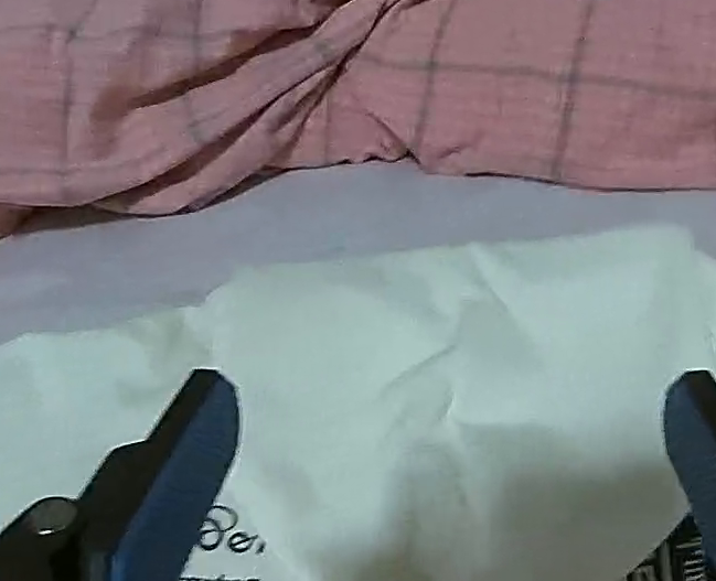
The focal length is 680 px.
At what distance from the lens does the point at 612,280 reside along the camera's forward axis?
0.315 m

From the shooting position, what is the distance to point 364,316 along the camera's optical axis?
356mm

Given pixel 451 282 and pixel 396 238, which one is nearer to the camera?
pixel 451 282

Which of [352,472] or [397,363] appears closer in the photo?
[352,472]

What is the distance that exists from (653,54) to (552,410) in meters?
0.253

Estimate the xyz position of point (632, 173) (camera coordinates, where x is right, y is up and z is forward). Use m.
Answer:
(0.181, 0.075, 0.416)

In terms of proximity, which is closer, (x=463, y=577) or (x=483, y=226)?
(x=463, y=577)

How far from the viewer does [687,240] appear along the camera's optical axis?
30.3cm

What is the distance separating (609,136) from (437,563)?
0.973 feet

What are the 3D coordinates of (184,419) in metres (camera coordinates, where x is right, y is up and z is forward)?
(-0.026, -0.020, 0.100)

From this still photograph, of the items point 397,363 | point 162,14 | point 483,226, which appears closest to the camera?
point 397,363

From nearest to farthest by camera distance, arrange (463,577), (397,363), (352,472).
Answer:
(463,577) → (352,472) → (397,363)

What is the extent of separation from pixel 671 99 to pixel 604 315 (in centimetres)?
17.7

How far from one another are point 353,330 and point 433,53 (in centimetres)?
23.6

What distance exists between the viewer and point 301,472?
30.5 cm

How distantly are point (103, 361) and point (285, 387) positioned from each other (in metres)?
0.115

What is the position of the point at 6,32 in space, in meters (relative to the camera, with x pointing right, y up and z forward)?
(-0.288, 0.192, 0.461)

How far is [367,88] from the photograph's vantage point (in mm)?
496

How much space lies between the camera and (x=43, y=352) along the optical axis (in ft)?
1.253

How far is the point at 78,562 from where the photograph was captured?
2.94 inches

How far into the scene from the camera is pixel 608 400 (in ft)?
0.984

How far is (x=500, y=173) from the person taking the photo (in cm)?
46.8

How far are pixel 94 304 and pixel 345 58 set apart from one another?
26.5 cm
